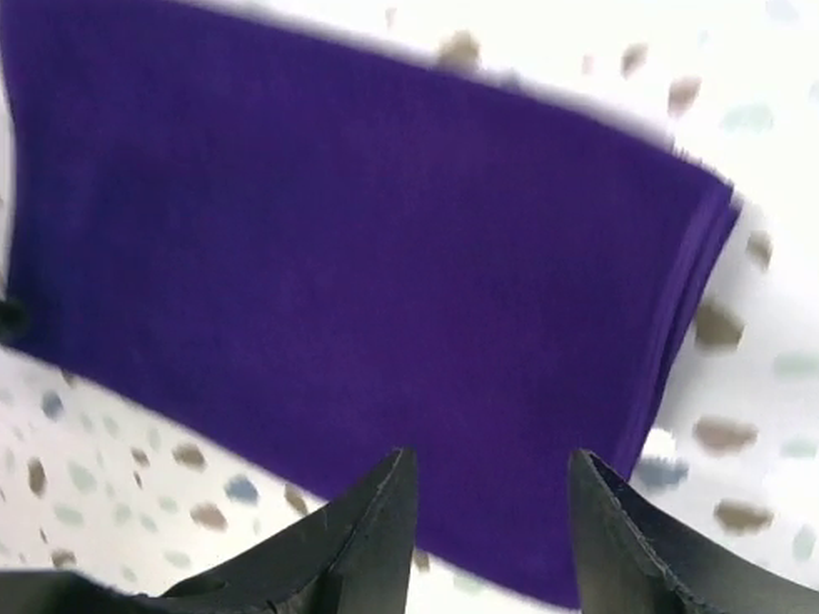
Operator question: is the purple towel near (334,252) on the right of the gripper?
Answer: No.
How deep is the purple towel relative to the fingertips, in the gripper's pointing direction (meters)? Reply in plain English.
Answer: Something like 0.119 m.
